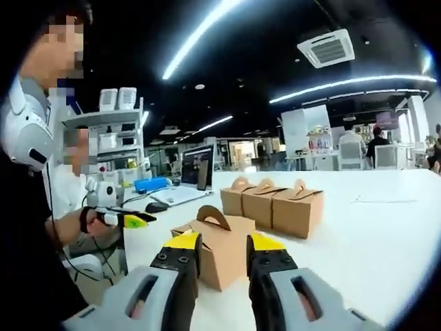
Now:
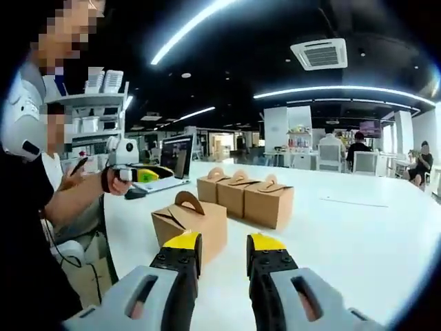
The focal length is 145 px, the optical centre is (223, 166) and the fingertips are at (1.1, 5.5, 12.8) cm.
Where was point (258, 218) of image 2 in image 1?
[288, 228]
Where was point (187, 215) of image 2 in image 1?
[211, 231]
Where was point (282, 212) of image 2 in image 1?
[313, 219]
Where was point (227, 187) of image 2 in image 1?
[252, 196]
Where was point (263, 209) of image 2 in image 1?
[293, 219]
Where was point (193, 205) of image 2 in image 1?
[218, 220]
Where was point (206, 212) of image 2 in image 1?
[232, 227]
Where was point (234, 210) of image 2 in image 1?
[262, 222]
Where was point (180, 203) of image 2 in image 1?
[202, 219]
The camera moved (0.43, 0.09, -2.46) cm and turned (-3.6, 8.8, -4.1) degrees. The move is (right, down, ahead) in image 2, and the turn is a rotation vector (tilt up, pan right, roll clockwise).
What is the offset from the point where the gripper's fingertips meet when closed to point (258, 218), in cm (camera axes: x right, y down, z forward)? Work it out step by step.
In image 1: (288, 228)
Lens distortion: too large to triangulate
Depth by eye ≈ 32.9 cm
Right of the camera ≈ 8.4 cm
Down from the camera ≈ 12.5 cm
Offset = (right, down, depth) − fingertips = (8.4, 12.5, 32.9) − (1.1, 5.5, 12.8) = (7.3, 7.0, 20.1) cm
Would closing now pinch that exact spot? no
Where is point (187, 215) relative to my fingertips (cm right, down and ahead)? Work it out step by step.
In image 1: (211, 231)
Lens distortion: small
With the camera's turn undone = (211, 231) rotated by (3.6, -8.8, 4.1) degrees = (184, 220)
Disparity in y = 220 − 215 = 5 px, too small to triangulate
Depth by eye ≈ 21.2 cm
Right of the camera ≈ -5.6 cm
Down from the camera ≈ 7.6 cm
Offset = (right, down, depth) − fingertips = (-5.6, 7.6, 21.2) − (1.1, 5.5, 12.8) = (-6.7, 2.1, 8.4) cm
Would closing now pinch that exact spot? no
